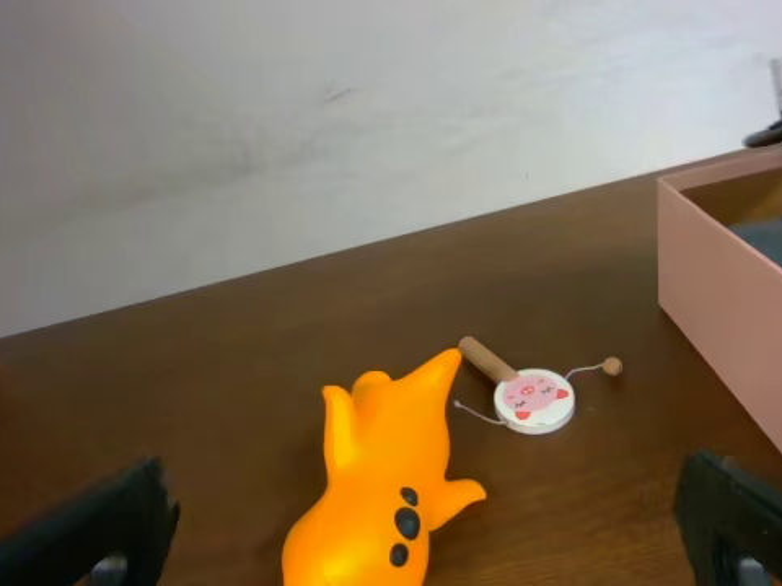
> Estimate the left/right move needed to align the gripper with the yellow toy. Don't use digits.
Three centimetres left.
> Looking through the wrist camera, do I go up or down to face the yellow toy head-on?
Down.
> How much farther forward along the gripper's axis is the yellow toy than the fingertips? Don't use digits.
Eight centimetres.
